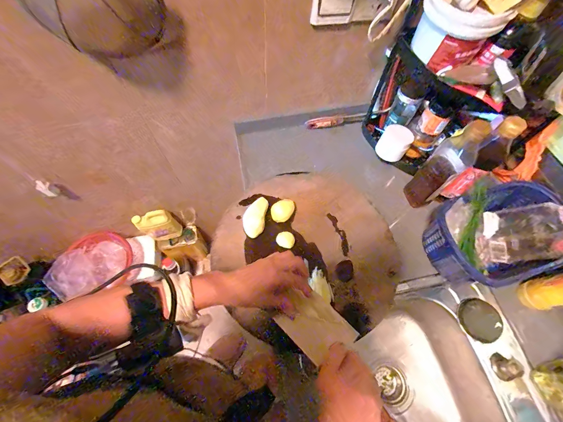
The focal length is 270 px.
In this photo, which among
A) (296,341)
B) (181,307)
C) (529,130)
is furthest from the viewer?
(529,130)

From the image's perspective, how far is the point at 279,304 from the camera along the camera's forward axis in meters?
0.412

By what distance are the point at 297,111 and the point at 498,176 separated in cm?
48.9

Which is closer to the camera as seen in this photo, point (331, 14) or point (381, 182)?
point (331, 14)

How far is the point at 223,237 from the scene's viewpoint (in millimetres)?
563

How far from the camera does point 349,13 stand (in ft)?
1.740

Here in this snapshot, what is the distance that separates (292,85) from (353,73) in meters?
0.153

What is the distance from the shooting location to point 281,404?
0.354 m

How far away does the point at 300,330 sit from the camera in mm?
402

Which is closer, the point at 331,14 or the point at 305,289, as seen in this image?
the point at 305,289

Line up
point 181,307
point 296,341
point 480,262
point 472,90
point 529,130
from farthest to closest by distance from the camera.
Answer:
point 480,262, point 529,130, point 472,90, point 296,341, point 181,307

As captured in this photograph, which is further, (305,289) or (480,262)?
(480,262)

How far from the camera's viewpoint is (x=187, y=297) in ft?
1.187

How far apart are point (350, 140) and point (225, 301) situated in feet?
1.932

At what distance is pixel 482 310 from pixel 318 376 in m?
0.392

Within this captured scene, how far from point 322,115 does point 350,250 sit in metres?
0.389

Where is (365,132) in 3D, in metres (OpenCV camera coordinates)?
(0.241, -0.225, 0.771)

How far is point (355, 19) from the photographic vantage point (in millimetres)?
542

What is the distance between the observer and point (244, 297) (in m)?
0.404

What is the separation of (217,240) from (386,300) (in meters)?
0.355

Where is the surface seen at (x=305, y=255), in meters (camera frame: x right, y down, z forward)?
(0.047, 0.091, 0.539)

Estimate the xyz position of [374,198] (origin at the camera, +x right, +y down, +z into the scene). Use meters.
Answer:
(0.298, -0.040, 0.856)

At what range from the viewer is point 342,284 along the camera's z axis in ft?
1.707
